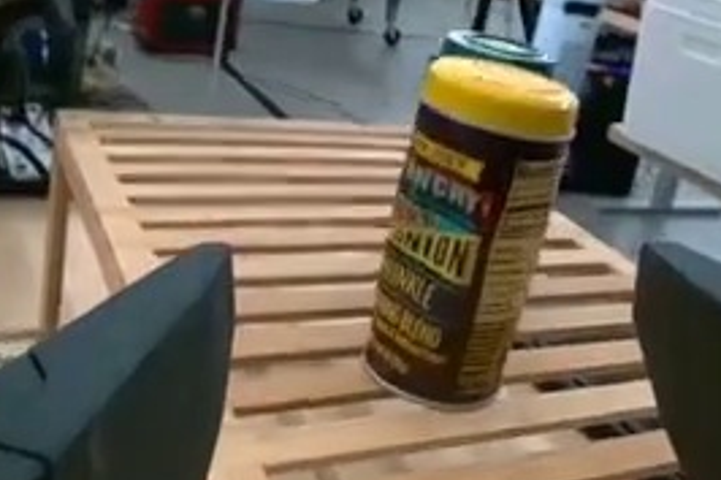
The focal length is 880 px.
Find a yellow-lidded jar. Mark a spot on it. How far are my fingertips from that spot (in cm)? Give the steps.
Where the fingertips would meet: at (434, 285), depth ≈ 10.9 cm
Yellow-lidded jar: at (467, 223), depth ≈ 26.7 cm
Forward = object depth - fingertip depth = 26.7 - 10.9 = 15.8 cm
Right of the fingertips ≈ 2.6 cm
Down from the fingertips ≈ 0.8 cm
Total distance = √(forward² + right² + down²) = √(15.8² + 2.6² + 0.8²) = 16.0 cm
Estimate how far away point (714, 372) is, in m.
0.085
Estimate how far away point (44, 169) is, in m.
0.788
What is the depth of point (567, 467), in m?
0.266
